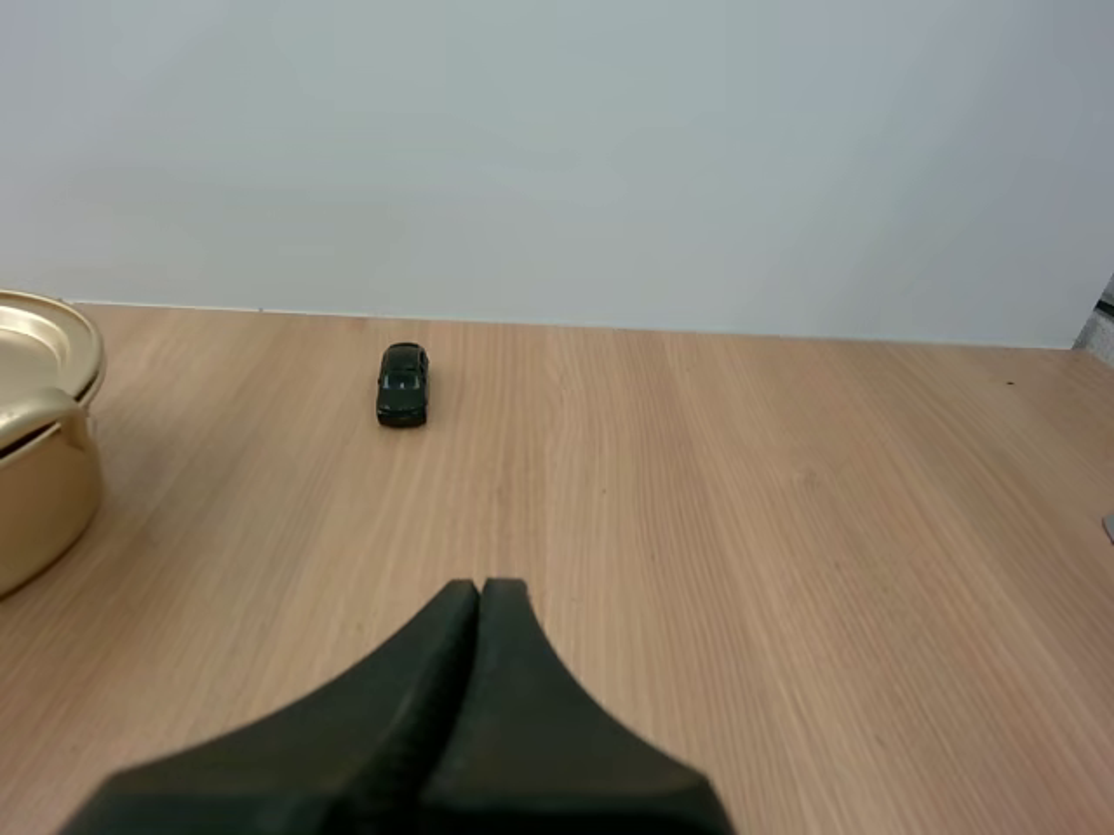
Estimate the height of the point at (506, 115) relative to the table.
5.5 inches
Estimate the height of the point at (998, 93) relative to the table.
6.7 inches
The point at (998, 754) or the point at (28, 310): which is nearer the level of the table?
The point at (998, 754)
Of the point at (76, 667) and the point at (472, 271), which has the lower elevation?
The point at (76, 667)
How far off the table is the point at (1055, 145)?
5.7 inches
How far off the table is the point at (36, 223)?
2.2 inches
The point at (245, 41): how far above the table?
6.7 inches
